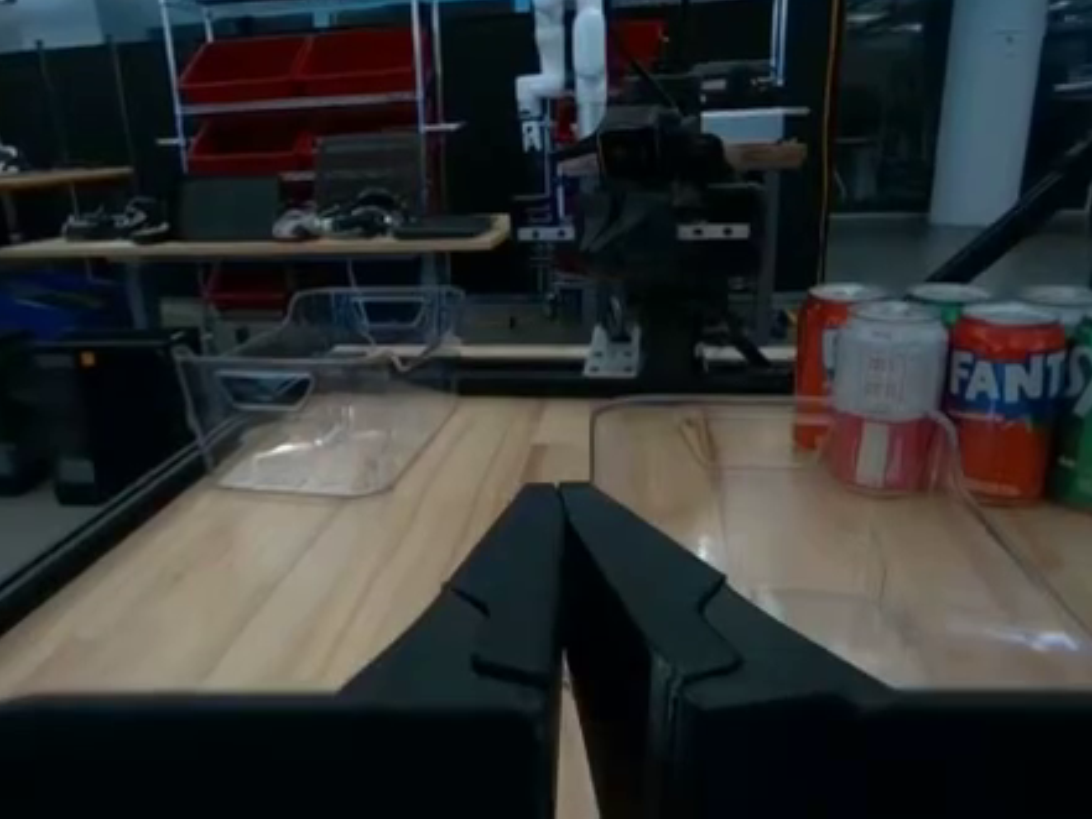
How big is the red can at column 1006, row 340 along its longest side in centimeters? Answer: 12.6 cm
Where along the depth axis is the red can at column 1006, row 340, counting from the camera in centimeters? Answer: 48.4 cm
